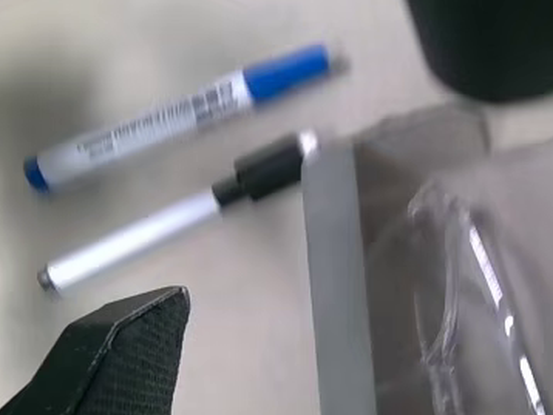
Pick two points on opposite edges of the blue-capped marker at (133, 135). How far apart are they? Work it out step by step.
Actual span ≈ 12.9 cm
Edges: (27, 180), (331, 53)
Apparent span = √((331 − 27)² + (180 − 53)²) = 329 px
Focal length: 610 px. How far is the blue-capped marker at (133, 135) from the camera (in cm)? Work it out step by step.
Distance from the camera = focal length × actual span ÷ apparent span = 610 × 12.9 ÷ 329 = 23.9 cm
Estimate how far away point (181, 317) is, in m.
0.100
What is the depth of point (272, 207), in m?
0.209
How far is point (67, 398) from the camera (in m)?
0.064
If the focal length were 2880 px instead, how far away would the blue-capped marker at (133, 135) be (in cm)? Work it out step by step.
Distance from the camera = focal length × actual span ÷ apparent span = 2880 × 12.9 ÷ 329 = 112.9 cm
